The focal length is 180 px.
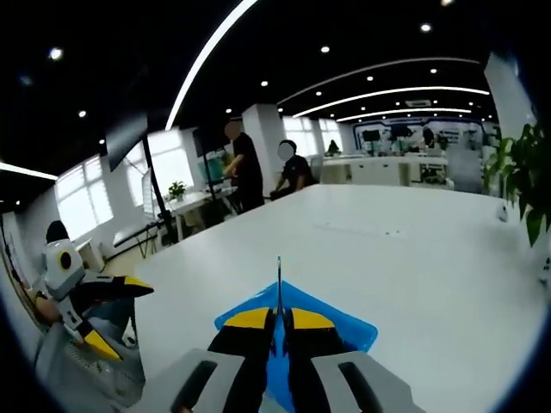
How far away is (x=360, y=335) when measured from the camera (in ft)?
0.518

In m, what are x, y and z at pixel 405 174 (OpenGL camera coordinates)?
(1.911, 0.695, -2.190)

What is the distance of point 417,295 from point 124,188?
4463mm

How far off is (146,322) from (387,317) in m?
0.445

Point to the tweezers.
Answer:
(279, 280)

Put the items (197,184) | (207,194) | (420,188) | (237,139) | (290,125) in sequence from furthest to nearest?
(290,125)
(197,184)
(207,194)
(237,139)
(420,188)

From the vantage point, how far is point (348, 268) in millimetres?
336

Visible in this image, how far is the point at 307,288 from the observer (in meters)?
0.312

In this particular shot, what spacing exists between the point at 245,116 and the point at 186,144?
1562 millimetres

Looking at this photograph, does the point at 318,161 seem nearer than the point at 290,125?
Yes

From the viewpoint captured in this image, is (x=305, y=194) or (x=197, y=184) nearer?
(x=305, y=194)

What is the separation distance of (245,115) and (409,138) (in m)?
4.188

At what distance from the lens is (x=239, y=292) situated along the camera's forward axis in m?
0.335

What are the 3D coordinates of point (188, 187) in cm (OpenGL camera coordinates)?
(-207.5, 76.7, -379.1)

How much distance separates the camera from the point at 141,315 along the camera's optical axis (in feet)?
0.924

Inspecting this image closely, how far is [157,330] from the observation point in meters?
0.241

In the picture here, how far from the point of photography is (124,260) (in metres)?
2.577

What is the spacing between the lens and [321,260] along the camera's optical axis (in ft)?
1.272
